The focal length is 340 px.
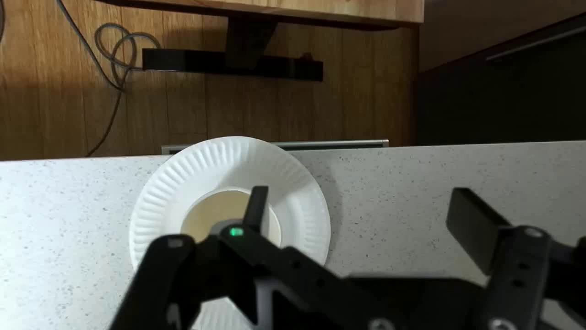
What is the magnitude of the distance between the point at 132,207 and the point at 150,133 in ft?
2.930

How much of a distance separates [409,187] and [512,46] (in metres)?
0.683

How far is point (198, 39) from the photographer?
1185mm

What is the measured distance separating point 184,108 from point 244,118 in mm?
215

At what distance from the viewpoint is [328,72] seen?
1.310 m

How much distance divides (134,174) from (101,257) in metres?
0.097

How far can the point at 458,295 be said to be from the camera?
3.52 inches

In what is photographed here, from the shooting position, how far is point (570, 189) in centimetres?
50.5

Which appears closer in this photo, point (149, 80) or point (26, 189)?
point (26, 189)

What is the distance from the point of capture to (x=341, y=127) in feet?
4.391

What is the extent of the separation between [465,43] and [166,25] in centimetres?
98.7

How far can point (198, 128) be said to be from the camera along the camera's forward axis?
1218mm

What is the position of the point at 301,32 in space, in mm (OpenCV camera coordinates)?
(21, -507, 1277)

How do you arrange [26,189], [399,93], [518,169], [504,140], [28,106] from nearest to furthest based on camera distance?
1. [26,189]
2. [518,169]
3. [504,140]
4. [28,106]
5. [399,93]

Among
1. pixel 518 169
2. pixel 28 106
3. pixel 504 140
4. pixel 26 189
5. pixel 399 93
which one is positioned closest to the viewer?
pixel 26 189

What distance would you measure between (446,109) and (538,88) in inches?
13.84

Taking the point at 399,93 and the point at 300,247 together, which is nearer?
the point at 300,247

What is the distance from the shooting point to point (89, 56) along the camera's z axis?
112.7 cm

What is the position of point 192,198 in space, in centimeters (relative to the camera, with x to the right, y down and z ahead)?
(-11.9, 3.7, 38.4)

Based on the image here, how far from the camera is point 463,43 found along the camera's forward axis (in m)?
1.057

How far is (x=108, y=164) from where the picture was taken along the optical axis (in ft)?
1.186

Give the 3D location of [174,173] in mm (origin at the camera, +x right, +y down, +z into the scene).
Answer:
(-135, 9, 372)
